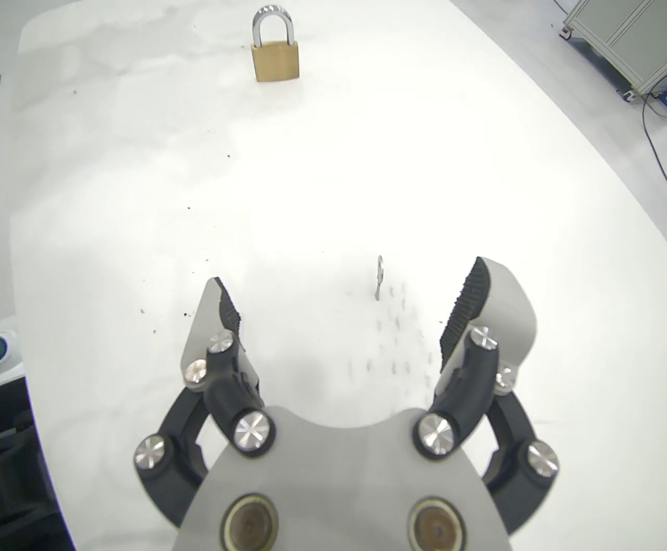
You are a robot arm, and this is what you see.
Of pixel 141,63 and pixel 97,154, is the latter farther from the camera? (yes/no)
no

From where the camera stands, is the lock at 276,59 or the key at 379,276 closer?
The key is closer.

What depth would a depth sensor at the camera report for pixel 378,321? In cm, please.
That's 17.4 centimetres.

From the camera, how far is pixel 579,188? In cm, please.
25.0 centimetres.

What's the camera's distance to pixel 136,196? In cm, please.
Close to 19.5 centimetres.

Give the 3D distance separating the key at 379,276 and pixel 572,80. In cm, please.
265.0 centimetres or so.

